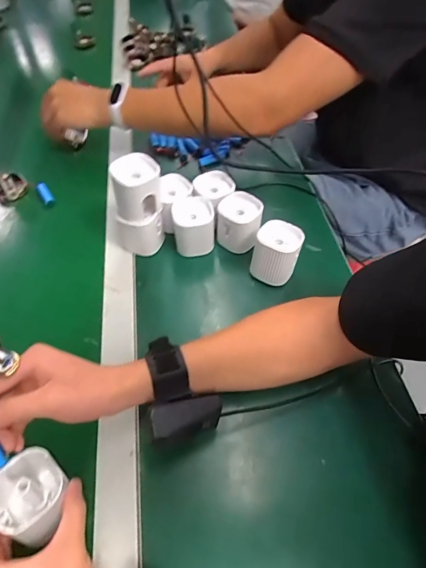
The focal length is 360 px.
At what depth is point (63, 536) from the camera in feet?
0.92

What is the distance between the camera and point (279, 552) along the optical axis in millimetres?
338

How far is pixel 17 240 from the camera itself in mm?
594

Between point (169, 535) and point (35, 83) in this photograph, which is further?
point (35, 83)

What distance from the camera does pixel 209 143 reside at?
2.160 feet

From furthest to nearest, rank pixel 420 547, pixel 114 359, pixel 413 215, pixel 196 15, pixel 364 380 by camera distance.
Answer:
pixel 196 15
pixel 413 215
pixel 114 359
pixel 364 380
pixel 420 547

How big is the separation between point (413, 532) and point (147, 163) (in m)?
0.47

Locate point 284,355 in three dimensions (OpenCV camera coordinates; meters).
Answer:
(0.072, 0.072, 0.366)

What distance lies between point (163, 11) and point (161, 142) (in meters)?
1.45

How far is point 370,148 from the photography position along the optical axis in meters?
0.69

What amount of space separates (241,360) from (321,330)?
8.7 centimetres

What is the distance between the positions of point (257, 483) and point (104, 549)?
0.15 metres

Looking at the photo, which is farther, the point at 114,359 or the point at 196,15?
the point at 196,15

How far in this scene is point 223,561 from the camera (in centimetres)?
33.4

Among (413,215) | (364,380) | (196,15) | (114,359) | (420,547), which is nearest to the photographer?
(420,547)

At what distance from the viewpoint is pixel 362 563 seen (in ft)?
1.06

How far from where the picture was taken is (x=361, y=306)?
1.039 ft

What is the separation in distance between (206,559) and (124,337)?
255mm

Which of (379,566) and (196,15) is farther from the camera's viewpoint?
(196,15)

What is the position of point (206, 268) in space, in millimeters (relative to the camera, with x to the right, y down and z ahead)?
(-10, -22, 512)

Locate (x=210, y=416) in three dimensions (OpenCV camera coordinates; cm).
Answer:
(-0.3, 12.2, 33.2)

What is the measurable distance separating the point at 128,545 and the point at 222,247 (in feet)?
1.19

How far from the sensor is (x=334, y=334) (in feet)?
1.19
